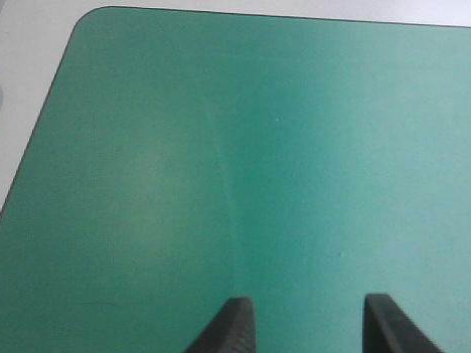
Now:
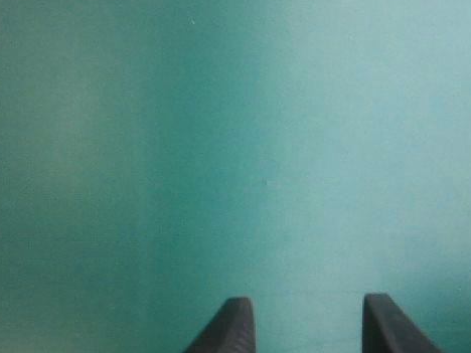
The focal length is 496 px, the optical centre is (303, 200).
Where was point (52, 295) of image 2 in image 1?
[164, 349]
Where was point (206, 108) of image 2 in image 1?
[289, 190]
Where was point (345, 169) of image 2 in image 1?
[411, 242]
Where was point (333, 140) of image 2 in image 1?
[399, 216]
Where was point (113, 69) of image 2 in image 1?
[214, 161]
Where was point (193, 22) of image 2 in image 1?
[278, 120]
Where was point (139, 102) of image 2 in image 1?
[234, 187]
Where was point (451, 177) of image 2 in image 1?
out of view
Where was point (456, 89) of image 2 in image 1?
out of view
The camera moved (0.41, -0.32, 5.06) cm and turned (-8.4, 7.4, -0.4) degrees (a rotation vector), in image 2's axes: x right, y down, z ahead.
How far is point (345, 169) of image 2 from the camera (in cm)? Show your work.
Same point in image 1: (411, 242)
Lens distortion: small
Corrected for the turn = (411, 242) rotated by (8.4, -7.4, 0.4) degrees = (345, 169)
Shift in x = 345 - 345 = 0 px, too small to triangulate
Depth by eye ≈ 34.6 cm
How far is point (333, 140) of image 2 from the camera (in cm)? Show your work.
Same point in image 1: (399, 216)
Lens distortion: small
Corrected for the turn = (399, 216) rotated by (8.4, -7.4, 0.4) degrees = (334, 144)
Shift in y = 144 - 140 = 4 px, too small to triangulate
Depth by eye ≈ 35.3 cm
